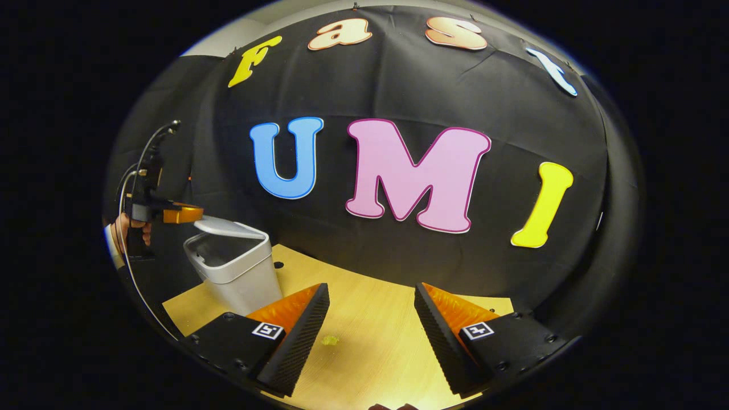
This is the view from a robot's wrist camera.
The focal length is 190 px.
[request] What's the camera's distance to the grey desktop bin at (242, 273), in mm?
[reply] Close to 290 mm.
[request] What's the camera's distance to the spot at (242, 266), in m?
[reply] Looks like 0.291 m.
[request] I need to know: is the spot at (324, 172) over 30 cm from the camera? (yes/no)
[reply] yes
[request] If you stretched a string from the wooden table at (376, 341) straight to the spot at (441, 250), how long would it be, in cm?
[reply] My estimate is 35.5 cm.
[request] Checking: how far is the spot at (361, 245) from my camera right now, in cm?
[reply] 59.7 cm or so.
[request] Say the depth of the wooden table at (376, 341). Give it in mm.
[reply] About 365 mm from the camera.
